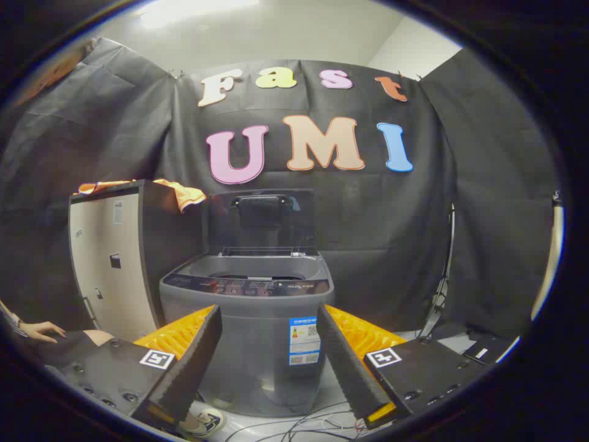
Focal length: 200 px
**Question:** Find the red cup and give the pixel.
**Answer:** can't see any red cup

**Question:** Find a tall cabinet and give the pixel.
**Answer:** 113,264

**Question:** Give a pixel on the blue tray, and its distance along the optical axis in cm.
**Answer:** not visible

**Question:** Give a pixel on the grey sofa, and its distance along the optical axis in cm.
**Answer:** not in view

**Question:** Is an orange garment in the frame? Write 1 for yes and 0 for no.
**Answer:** 1

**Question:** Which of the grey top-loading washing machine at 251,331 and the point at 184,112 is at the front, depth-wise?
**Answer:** grey top-loading washing machine at 251,331

